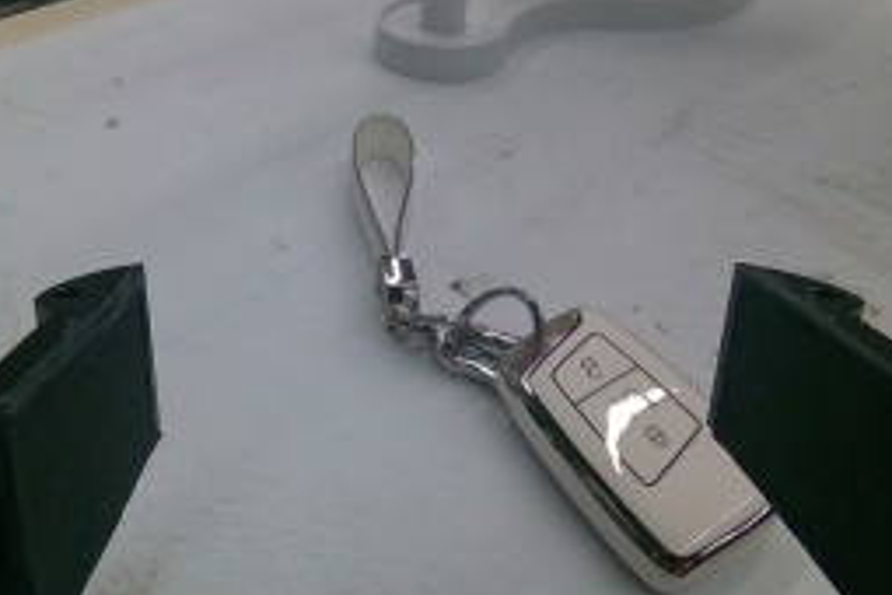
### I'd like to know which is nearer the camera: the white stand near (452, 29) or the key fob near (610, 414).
The key fob is closer.

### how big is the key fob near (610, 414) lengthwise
My estimate is 0.062 metres.

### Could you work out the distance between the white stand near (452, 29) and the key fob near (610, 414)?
Roughly 0.210 metres.

